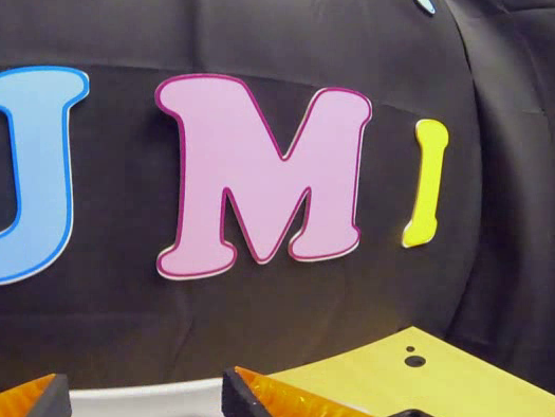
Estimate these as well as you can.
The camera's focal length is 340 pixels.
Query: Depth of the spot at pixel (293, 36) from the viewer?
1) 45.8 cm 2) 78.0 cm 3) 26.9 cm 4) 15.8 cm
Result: 1
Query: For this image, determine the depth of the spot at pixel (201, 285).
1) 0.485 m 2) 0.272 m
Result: 1
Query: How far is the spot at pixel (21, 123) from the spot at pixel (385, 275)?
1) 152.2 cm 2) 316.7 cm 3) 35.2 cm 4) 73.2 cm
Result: 4
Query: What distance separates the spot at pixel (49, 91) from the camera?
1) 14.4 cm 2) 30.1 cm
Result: 2
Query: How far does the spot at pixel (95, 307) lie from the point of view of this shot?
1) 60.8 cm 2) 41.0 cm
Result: 2
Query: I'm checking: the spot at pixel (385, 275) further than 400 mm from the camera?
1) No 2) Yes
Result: 2
